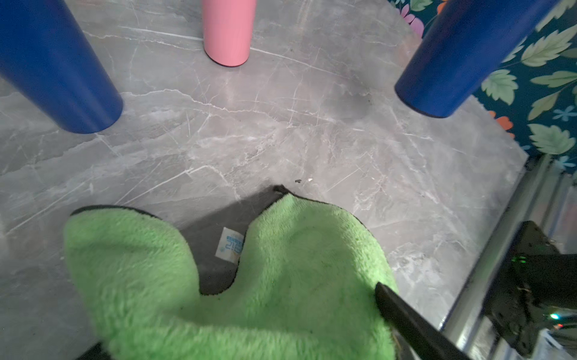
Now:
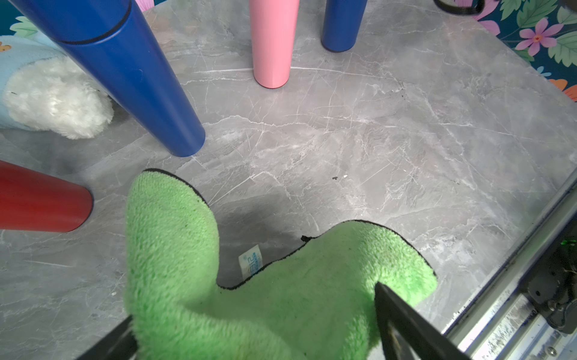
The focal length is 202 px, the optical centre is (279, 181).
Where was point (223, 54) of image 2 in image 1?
[165, 14]
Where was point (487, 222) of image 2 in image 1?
[451, 238]
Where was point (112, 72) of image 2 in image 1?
out of view
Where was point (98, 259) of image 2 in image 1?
out of view
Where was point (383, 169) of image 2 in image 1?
[352, 175]
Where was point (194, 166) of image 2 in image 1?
[98, 149]
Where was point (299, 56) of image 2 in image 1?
[261, 39]
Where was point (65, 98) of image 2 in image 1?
out of view
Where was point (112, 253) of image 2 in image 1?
out of view
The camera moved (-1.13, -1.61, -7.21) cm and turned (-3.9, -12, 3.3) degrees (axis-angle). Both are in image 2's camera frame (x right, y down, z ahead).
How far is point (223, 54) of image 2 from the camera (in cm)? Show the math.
Match in image 1: (165, 14)
Lens distortion: small, but non-square pixels can throw off triangulation
Depth by eye ≈ 37.8 cm
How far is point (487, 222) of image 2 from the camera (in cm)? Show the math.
Match in image 1: (451, 238)
Lens distortion: small
Corrected for the turn = (451, 238) rotated by (3.9, 12, -3.3) degrees = (541, 222)
Parallax in x = 541 - 487 = 54 px
Pixels from centre = 541 - 279 = 262 px
Depth = (focal length * move right - pixels from centre * move ahead) / parallax = (202 * (-1.13) - 262 * (-7.21)) / 54 = (-228.26 - (-1889.02)) / 54 = 1660.76 / 54 = 30.8 cm
